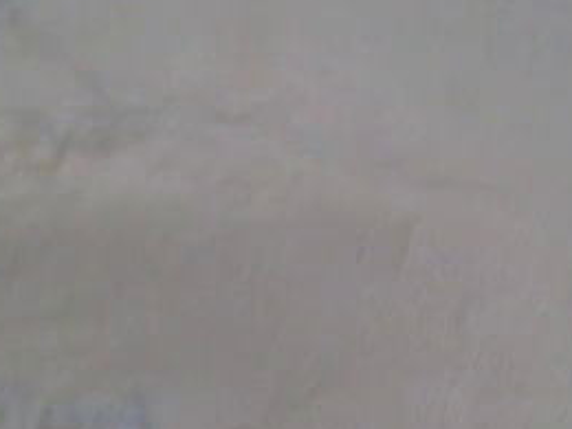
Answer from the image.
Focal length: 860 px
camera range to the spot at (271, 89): 25 cm.
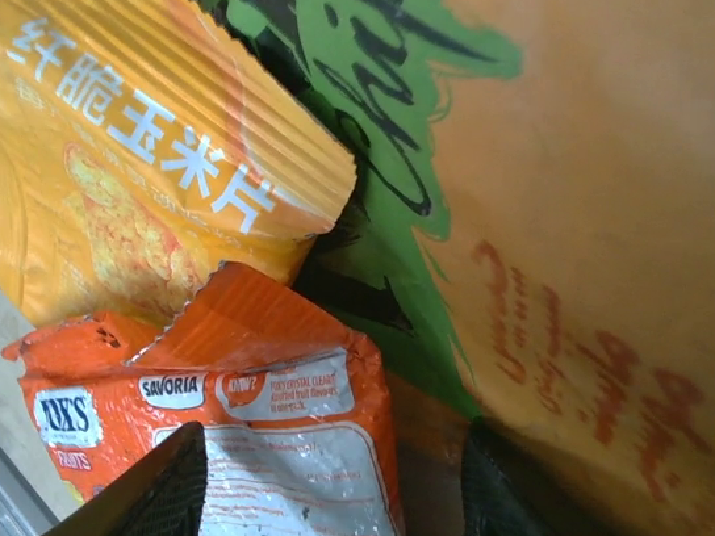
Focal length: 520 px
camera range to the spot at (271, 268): 8 cm.
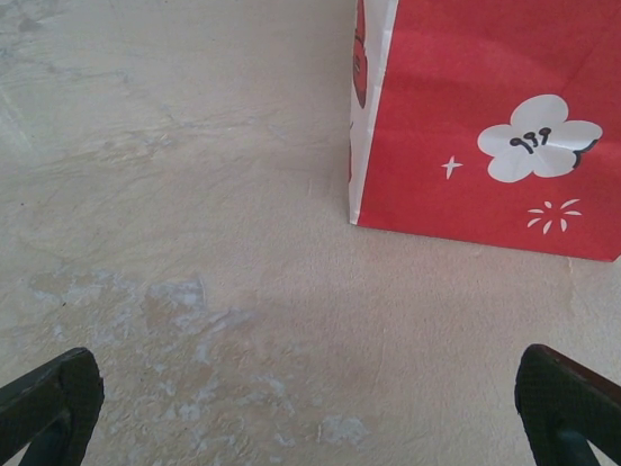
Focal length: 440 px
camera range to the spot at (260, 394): 15 cm.
